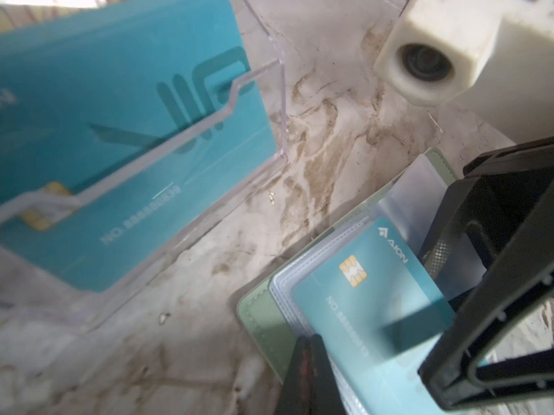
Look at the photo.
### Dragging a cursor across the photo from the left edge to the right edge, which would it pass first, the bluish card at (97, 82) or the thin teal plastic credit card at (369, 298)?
the bluish card

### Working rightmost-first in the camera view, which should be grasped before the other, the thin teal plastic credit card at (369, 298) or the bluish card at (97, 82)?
the thin teal plastic credit card

